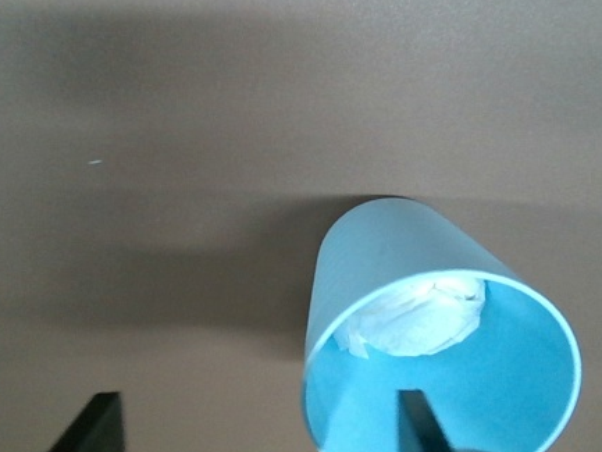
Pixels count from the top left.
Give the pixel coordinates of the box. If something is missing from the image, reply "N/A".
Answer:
N/A
